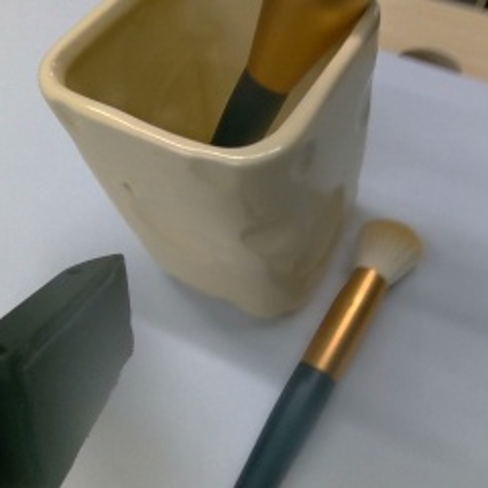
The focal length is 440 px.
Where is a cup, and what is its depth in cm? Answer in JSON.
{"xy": [232, 210], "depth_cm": 11.8}
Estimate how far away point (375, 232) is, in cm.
18.9
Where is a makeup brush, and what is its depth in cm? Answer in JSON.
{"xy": [389, 242], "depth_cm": 18.5}
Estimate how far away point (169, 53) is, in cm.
16.6
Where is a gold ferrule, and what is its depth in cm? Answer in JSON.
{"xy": [340, 332], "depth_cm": 17.4}
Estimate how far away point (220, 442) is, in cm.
17.3
